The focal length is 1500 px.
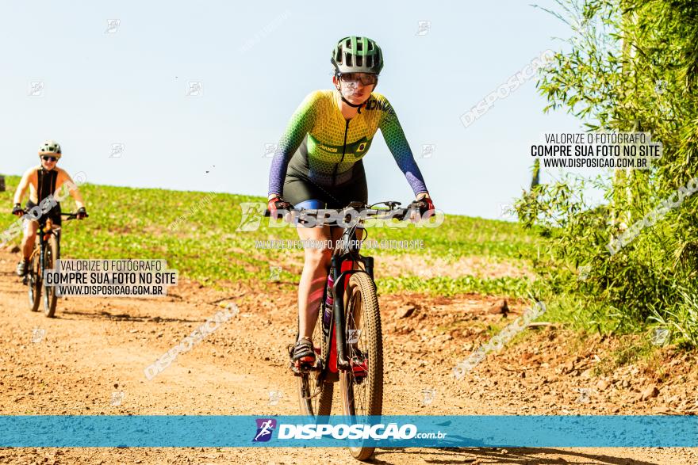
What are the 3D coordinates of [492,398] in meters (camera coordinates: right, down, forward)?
(1.64, 1.90, 17.19)

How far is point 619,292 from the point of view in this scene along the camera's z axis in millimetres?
18922

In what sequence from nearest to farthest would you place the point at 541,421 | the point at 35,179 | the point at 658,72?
the point at 541,421
the point at 658,72
the point at 35,179

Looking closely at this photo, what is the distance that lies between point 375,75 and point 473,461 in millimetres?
3154

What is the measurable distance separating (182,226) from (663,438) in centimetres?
5359

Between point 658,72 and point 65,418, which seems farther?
point 658,72

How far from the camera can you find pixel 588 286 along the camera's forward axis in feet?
65.1

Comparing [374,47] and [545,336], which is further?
[545,336]

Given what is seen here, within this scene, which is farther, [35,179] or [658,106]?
[35,179]

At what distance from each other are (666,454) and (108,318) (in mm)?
14568

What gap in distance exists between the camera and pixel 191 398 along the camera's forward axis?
15.5 meters

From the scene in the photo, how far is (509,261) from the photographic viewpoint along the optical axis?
5016 centimetres

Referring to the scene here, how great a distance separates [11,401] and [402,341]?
9.29 metres

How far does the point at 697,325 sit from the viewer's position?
17.0 m

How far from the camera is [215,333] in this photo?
24.2 meters

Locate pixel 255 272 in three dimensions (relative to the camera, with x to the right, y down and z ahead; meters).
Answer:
(-2.61, 1.10, 41.72)

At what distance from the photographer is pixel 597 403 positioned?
55.0 feet

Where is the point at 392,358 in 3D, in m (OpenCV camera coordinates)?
(0.61, 1.79, 21.27)

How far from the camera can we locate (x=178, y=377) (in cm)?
1750

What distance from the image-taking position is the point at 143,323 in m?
25.5

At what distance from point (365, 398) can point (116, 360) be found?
331 inches

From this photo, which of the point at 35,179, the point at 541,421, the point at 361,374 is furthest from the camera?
the point at 35,179

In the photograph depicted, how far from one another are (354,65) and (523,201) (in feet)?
30.7
